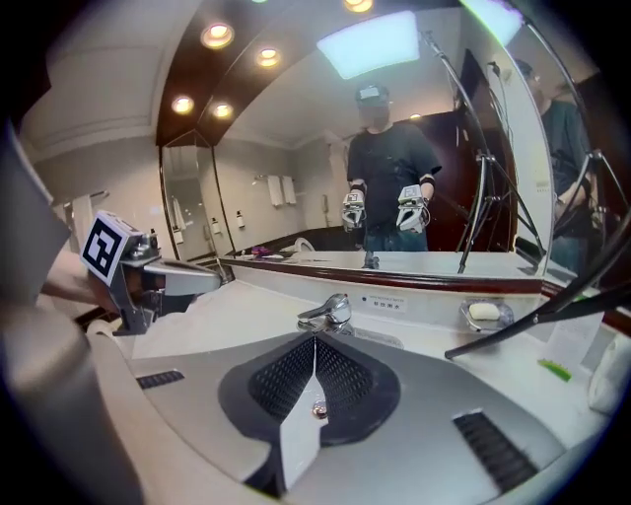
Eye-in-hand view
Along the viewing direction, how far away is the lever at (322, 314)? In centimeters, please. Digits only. 28
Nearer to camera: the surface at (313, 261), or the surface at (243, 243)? surface at (313, 261)
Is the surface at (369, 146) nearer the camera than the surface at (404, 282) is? no
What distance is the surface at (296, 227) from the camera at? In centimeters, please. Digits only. 201
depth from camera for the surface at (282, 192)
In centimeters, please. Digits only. 173
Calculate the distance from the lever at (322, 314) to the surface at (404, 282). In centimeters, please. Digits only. 19
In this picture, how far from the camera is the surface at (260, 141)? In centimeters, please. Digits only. 147
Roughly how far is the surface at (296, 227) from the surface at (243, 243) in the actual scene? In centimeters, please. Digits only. 78
